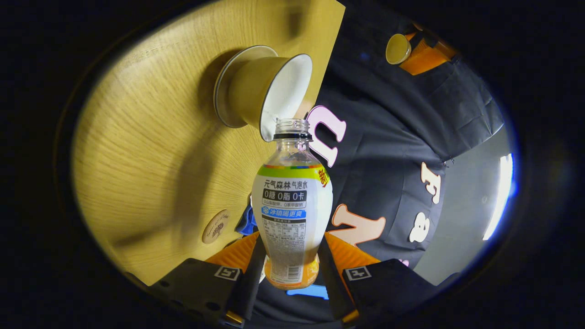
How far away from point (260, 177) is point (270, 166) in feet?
0.038

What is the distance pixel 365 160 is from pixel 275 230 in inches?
32.15

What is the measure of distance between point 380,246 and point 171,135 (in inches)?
38.54

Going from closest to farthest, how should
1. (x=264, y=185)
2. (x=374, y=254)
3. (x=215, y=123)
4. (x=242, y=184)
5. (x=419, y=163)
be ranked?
(x=264, y=185) < (x=215, y=123) < (x=242, y=184) < (x=374, y=254) < (x=419, y=163)

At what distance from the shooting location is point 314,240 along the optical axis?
10.1 centimetres

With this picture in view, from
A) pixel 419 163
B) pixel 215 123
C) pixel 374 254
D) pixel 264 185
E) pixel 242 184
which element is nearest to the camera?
pixel 264 185

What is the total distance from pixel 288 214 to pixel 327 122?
0.783 m

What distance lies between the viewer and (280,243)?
0.097m

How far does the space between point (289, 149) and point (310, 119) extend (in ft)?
2.175

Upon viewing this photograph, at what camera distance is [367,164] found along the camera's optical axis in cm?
77.4

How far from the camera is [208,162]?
6.28 inches

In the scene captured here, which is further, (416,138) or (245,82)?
(416,138)

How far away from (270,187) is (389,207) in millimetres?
865

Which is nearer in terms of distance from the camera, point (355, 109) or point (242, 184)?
point (242, 184)

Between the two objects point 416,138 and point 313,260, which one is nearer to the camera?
point 313,260

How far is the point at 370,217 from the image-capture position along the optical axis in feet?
2.234

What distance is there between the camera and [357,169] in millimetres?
764

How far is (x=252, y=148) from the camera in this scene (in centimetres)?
26.2

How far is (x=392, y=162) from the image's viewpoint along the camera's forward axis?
77.5cm

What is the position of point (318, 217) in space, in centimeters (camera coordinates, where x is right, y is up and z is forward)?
(1.7, -3.8, 9.4)

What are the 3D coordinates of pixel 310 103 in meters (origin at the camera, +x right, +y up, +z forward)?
(0.072, 0.320, 0.579)

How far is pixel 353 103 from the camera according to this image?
32.74 inches

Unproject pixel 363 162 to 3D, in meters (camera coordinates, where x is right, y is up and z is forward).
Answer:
(0.402, 0.036, 0.776)
